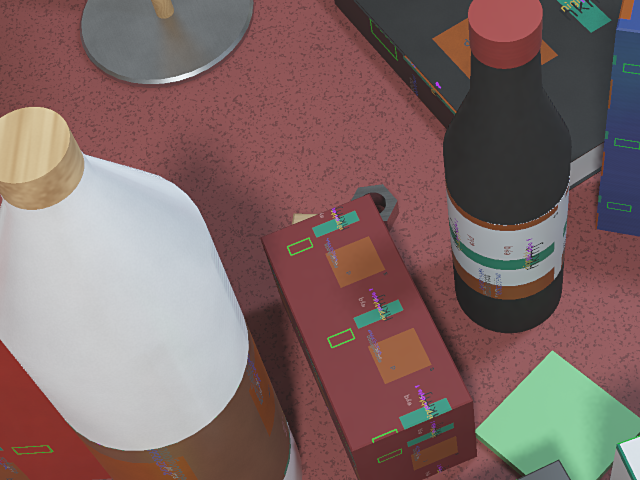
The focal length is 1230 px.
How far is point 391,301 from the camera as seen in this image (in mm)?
617

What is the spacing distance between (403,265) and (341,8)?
0.826 ft

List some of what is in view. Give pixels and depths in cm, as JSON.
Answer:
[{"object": "box", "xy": [372, 345], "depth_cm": 60.6}]

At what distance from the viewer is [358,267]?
2.065 feet

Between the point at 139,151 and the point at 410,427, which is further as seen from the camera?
the point at 139,151

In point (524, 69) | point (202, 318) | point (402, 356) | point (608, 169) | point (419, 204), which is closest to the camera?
point (202, 318)

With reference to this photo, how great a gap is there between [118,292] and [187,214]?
0.046 meters

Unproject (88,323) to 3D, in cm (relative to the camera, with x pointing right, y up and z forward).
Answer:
(-8.1, -2.9, 43.0)

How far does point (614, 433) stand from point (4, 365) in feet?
1.013

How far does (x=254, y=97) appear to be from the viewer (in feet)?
2.594

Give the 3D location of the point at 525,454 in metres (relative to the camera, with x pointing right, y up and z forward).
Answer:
(0.106, -0.111, 0.638)

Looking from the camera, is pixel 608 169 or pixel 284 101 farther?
pixel 284 101

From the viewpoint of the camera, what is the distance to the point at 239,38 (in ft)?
2.654

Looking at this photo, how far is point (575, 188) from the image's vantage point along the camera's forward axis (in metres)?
0.723

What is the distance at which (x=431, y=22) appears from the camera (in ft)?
2.504

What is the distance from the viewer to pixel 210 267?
0.459 m

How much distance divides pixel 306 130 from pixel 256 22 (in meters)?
0.098

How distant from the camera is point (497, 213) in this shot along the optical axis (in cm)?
57.6
